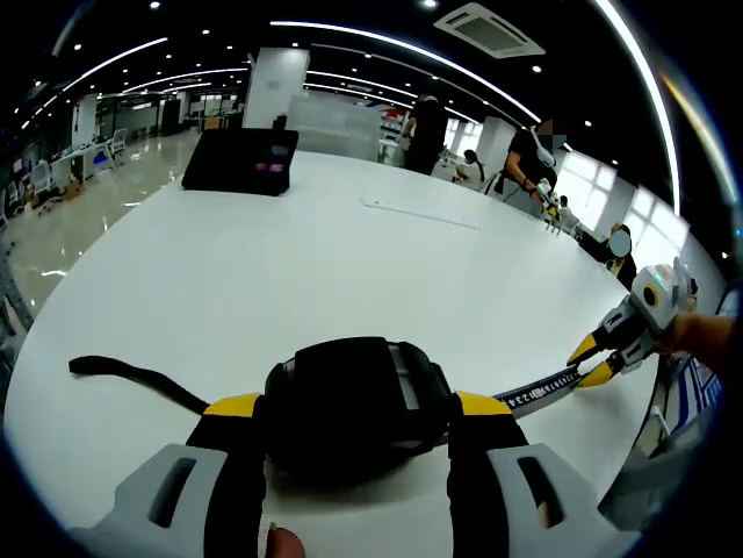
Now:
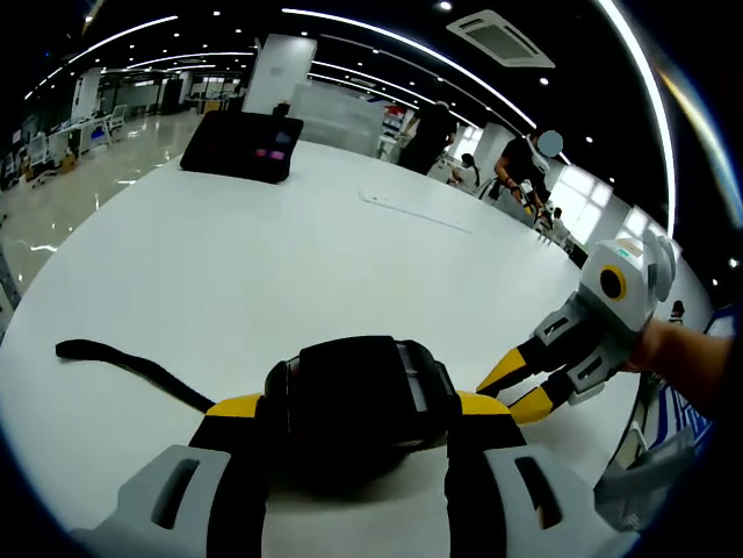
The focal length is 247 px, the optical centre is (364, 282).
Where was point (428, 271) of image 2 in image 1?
[434, 270]
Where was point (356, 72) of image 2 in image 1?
[352, 78]
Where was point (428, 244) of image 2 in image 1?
[433, 244]
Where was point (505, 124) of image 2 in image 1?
[504, 117]
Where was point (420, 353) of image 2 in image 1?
[415, 355]
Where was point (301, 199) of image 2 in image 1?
[302, 209]
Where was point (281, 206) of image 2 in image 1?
[282, 217]
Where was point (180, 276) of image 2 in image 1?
[185, 291]
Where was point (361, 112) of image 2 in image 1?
[360, 117]
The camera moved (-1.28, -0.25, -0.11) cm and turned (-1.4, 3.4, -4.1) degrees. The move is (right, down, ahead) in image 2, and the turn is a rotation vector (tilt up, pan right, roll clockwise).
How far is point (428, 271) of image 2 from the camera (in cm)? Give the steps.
Match in image 1: (434, 270)
Lens distortion: small
Corrected for the turn = (434, 270) rotated by (1.4, -3.4, 4.1) degrees = (419, 269)
Shift in x = 419 - 428 = -9 px, too small to triangulate
Depth ≈ 34.3 cm
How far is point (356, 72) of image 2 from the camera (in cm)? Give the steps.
Match in image 1: (352, 78)
Lens distortion: too large to triangulate
Depth ≈ 454.7 cm
